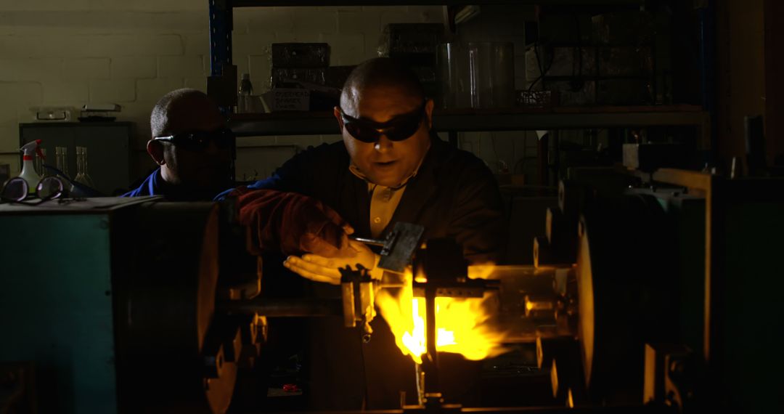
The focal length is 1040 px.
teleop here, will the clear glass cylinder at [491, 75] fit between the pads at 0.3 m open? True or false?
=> true
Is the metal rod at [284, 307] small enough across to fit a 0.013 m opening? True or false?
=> false
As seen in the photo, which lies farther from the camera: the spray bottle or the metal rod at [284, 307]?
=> the spray bottle
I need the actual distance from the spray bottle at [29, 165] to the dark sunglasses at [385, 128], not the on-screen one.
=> 1.27 m
